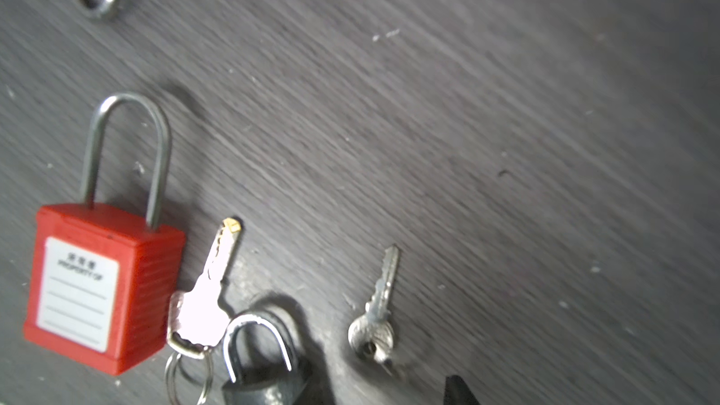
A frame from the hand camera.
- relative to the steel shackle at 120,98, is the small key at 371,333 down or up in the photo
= down
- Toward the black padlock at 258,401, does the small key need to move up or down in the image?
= down
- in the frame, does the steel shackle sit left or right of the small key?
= left
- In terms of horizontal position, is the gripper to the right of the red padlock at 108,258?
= yes
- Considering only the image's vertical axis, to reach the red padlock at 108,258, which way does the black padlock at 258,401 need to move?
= up
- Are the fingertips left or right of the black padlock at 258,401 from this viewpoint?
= right
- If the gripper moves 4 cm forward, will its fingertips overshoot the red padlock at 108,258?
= yes
